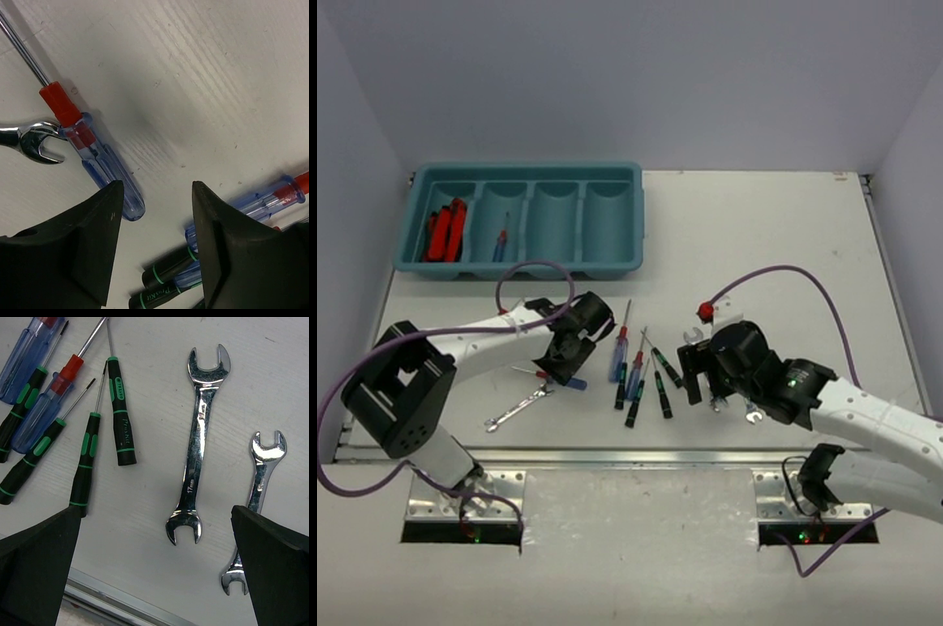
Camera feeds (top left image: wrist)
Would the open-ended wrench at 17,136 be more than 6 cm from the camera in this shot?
yes

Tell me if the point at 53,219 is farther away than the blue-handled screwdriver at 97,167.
no

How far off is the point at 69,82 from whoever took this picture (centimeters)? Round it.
14 cm

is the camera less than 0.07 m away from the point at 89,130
no

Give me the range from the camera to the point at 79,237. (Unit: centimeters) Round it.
8 cm

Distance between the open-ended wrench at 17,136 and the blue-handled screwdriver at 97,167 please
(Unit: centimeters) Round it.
5 cm

